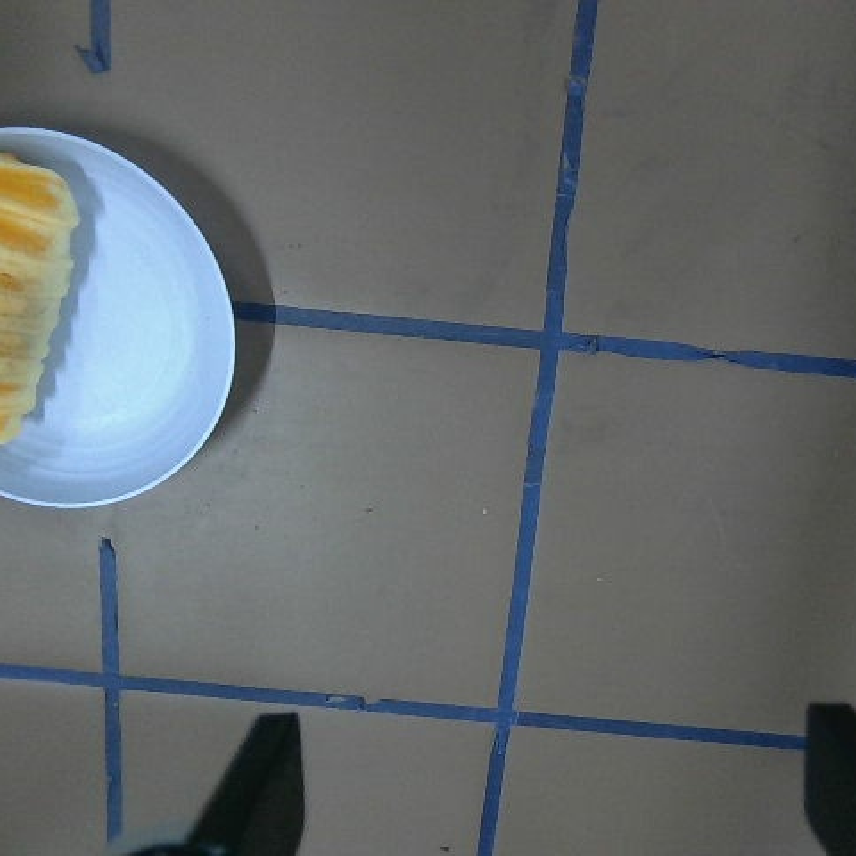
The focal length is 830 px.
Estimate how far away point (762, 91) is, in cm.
42.6
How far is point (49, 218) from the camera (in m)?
0.414
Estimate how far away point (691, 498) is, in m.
0.484
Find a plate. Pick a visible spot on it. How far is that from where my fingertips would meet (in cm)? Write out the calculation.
Where the fingertips would meet: pixel (547, 726), depth ~ 16.0 cm
Plate: pixel (139, 361), depth ~ 46.4 cm
Forward = object depth - fingertip depth = 46.4 - 16.0 = 30.4 cm
Right of the fingertips ~ -20.6 cm
Down from the fingertips ~ -9.5 cm
Total distance = sqrt(forward**2 + right**2 + down**2) = sqrt(30.4**2 + (-20.6)**2 + (-9.5)**2) = 37.9 cm
